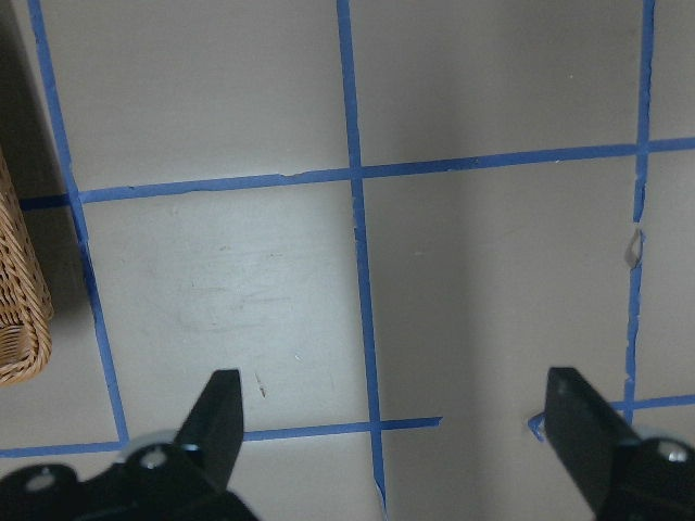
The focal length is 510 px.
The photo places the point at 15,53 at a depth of 39.1 centimetres.
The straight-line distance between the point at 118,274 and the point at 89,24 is 19.8 centimetres.
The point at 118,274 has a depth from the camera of 43.5 centimetres.
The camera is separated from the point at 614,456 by 10.7 centimetres.
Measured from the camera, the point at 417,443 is 47.8 centimetres away.
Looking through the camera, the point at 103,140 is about 40.8 centimetres away.
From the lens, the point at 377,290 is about 44.1 centimetres away.
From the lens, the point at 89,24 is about 38.7 centimetres away.
